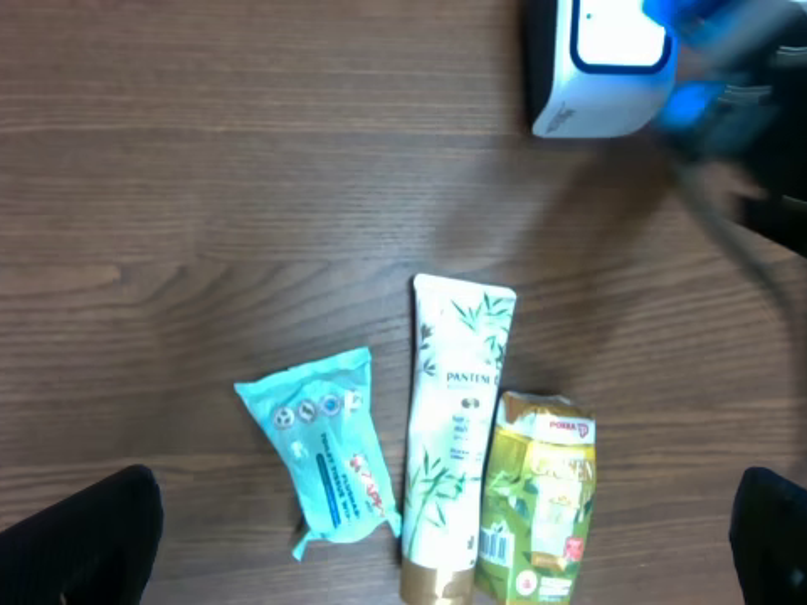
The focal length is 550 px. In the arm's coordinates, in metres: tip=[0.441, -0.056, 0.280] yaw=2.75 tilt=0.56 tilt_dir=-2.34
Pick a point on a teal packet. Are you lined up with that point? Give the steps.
Teal packet: at (310, 402)
Where the gripper would land: (343, 379)
Gap right in the image: about -0.020 m
Gap up in the image: about -0.014 m
Image right, in the arm's axes = (cos(yaw), sin(yaw)) = (cos(2.75), sin(2.75)) = (-0.924, 0.382)
Image up, in the arm's axes = (-sin(yaw), cos(yaw)) = (-0.382, -0.924)
Move = gap right * image right + gap up * image up = -0.020 * (-0.924, 0.382) + (-0.014) * (-0.382, -0.924) = (0.024, 0.005) m
New position = tip + move = (0.441, -0.056) + (0.024, 0.005) = (0.465, -0.051) m
Distance to move = sqrt(0.024^2 + 0.005^2) = 0.025 m
Lined up (within 0.02 m)? 0.025 >= 0.02, so no
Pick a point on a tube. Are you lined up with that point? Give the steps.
Tube: at (463, 308)
Where the gripper would land: (343, 379)
Gap right in the image: about 0.080 m
Gap up in the image: about 0.048 m
Image right, in the arm's axes = (cos(yaw), sin(yaw)) = (cos(2.75), sin(2.75)) = (-0.924, 0.382)
Image up, in the arm's axes = (-sin(yaw), cos(yaw)) = (-0.382, -0.924)
Move = gap right * image right + gap up * image up = 0.080 * (-0.924, 0.382) + 0.048 * (-0.382, -0.924) = (-0.092, -0.014) m
New position = tip + move = (0.441, -0.056) + (-0.092, -0.014) = (0.349, -0.070) m
Distance to move = sqrt((-0.092)^2 + (-0.014)^2) = 0.093 m
Lined up (within 0.02 m)? 0.093 >= 0.02, so no
